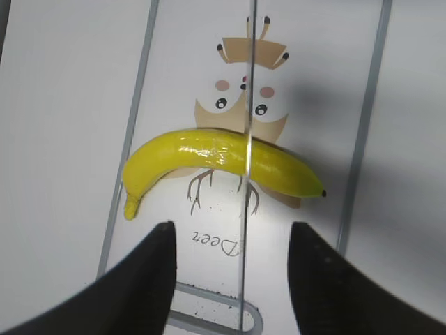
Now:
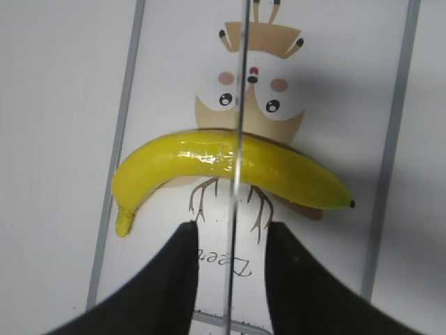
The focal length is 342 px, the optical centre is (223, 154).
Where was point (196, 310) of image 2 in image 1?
[190, 285]
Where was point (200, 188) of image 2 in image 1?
[197, 179]
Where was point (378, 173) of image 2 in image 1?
[349, 169]
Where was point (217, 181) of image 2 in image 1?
[212, 173]
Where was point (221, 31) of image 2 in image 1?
[219, 45]
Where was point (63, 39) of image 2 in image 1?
[82, 48]
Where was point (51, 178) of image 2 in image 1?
[68, 168]
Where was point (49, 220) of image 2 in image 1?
[65, 204]
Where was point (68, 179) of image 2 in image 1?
[83, 169]
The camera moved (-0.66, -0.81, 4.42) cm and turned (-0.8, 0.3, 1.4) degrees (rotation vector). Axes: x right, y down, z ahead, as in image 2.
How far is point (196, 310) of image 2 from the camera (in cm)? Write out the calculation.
In image 1: (190, 285)
Lens distortion: small
With the camera's turn undone = (190, 285) rotated by (0.8, -0.3, -1.4) degrees = (192, 280)
Shift in y = 280 − 310 = -30 px
Pixels from centre = 280 − 154 = 126 px
Depth = (focal length × move down − pixels from centre × move ahead) / shift = (342 × (-0.81) − 126 × 4.42) / (-30) = (-277.02 − 556.92) / (-30) = -833.94 / (-30) = 27.8 cm
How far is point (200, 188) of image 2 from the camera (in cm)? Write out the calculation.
In image 1: (197, 179)
Lens distortion: small
With the camera's turn undone = (197, 179) rotated by (0.8, -0.3, -1.4) degrees = (196, 175)
Shift in y = 175 − 188 = -13 px
Pixels from centre = 175 − 154 = 21 px
Depth = (focal length × move down − pixels from centre × move ahead) / shift = (342 × (-0.81) − 21 × 4.42) / (-13) = (-277.02 − 92.82) / (-13) = -369.84 / (-13) = 28.4 cm
